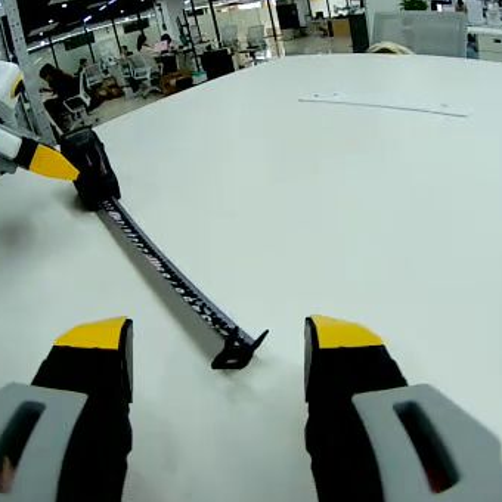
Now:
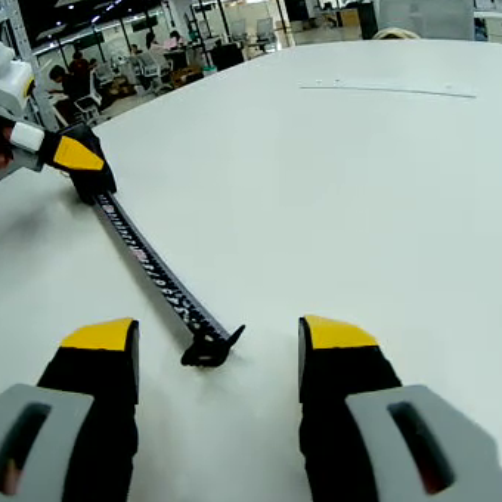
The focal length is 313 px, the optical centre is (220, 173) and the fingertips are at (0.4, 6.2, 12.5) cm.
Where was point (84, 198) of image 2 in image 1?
[88, 204]
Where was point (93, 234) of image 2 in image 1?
[98, 236]
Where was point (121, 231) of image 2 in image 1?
[131, 238]
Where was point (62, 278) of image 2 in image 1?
[70, 281]
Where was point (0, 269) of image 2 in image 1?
[0, 269]
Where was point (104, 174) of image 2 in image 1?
[108, 180]
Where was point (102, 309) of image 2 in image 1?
[104, 309]
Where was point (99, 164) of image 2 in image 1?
[103, 170]
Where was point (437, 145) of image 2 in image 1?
[433, 163]
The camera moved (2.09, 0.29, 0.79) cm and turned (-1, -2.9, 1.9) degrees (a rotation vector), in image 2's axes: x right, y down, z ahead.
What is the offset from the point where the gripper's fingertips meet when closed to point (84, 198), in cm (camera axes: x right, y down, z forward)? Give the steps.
Same point in image 1: (88, 204)
Lens distortion: small
Without the rotation = (88, 204) rotated by (1, 2.9, -1.9) degrees = (107, 202)
Shift in x = 107 - 84 = 23 px
Pixels from centre = 107 - 220 = -113 px
Depth = (focal length * move right - pixels from centre * move ahead) / shift = (313 * 2.09 - (-113) * 0.79) / 23 = (654.17 - (-89.27)) / 23 = 743.44 / 23 = 32.3 cm
Right of the camera: about -15.0 cm
Down from the camera: about 2.7 cm
Offset = (right, down, depth) - fingertips = (-15.0, 2.7, 32.3) - (0.4, 6.2, 12.5) = (-15.4, -3.5, 19.8) cm
Between the fingers? no
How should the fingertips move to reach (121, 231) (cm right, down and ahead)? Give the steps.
Same point in image 1: (131, 238)
Lens distortion: small
Without the rotation = (131, 238) rotated by (1, 2.9, -1.9) degrees = (150, 234)
Shift in x = 150 - 121 = 29 px
Pixels from centre = 150 - 220 = -70 px
Depth = (focal length * move right - pixels from centre * move ahead) / shift = (313 * 2.09 - (-70) * 0.79) / 29 = (654.17 - (-55.3)) / 29 = 709.47 / 29 = 24.5 cm
Right of the camera: about -8.1 cm
Down from the camera: about 4.7 cm
Offset = (right, down, depth) - fingertips = (-8.1, 4.7, 24.5) - (0.4, 6.2, 12.5) = (-8.5, -1.5, 12.0) cm
Between the fingers? no
